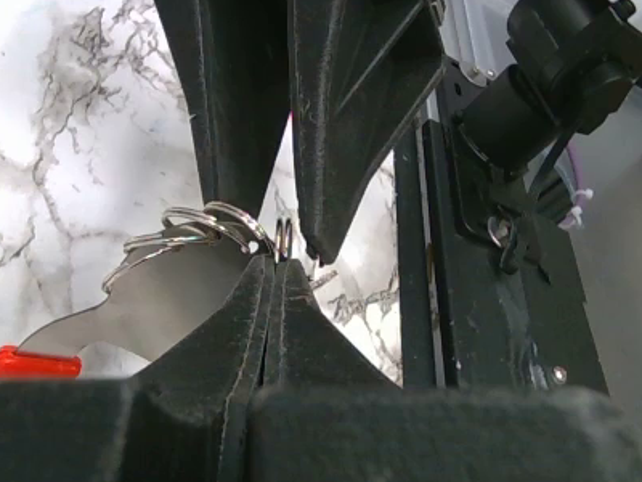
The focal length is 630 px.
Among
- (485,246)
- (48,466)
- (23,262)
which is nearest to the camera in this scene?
(48,466)

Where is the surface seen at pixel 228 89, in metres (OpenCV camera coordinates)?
(-0.025, -0.041, 0.166)

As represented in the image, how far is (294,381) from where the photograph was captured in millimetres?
79

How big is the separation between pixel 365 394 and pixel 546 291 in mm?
424

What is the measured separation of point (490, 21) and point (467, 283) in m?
0.372

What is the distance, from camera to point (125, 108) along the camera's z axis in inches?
12.62

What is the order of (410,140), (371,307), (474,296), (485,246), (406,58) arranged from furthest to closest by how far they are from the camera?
(410,140), (485,246), (474,296), (371,307), (406,58)

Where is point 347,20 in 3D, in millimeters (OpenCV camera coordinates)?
(7, -58, 162)

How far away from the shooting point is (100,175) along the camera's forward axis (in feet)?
0.951

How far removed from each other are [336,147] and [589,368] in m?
0.320

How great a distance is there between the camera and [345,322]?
12.77 inches

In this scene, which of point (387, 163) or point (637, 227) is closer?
point (387, 163)

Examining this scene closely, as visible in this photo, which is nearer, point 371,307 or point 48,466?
point 48,466

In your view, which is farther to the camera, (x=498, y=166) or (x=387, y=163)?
(x=498, y=166)

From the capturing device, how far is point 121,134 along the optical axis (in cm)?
31.0

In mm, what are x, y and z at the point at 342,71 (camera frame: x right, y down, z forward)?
(6, -44, 160)

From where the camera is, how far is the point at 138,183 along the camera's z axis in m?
0.300

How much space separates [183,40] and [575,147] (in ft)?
1.648

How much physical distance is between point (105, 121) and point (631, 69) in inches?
12.23

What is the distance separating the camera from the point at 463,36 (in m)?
0.593

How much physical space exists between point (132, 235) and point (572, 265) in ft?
1.068

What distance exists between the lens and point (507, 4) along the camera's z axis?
706mm

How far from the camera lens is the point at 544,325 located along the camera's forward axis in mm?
409
